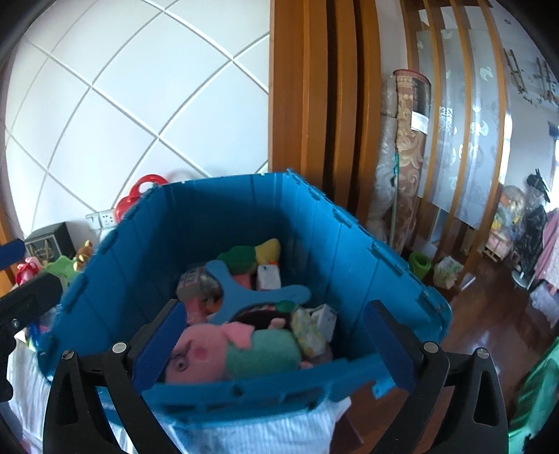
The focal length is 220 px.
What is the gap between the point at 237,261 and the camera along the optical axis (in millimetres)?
565

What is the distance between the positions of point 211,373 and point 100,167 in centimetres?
86.2

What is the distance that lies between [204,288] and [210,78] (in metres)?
0.728

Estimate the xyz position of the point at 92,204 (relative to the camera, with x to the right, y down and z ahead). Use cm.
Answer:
(-77.5, -14.1, 65.7)

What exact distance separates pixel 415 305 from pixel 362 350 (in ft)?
0.415

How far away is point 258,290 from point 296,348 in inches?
8.90

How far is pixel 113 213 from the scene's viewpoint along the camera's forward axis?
2.325 ft

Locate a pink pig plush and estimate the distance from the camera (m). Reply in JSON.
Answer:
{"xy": [210, 346], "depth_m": 0.233}

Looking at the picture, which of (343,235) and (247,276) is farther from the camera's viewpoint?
(247,276)

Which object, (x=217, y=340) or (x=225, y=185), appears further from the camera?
(x=225, y=185)

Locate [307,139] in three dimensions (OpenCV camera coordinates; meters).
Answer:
(0.115, -0.352, 0.707)

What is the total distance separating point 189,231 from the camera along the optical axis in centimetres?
60.4

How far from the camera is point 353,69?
0.601m

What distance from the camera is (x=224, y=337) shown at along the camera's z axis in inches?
9.65

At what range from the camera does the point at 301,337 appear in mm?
268

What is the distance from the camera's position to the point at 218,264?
0.490 metres

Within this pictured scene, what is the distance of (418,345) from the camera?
0.066 meters

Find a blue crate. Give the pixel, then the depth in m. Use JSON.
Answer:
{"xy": [349, 224], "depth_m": 0.305}

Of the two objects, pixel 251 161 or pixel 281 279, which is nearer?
pixel 281 279

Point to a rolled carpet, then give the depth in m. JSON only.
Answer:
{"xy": [409, 140], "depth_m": 0.810}
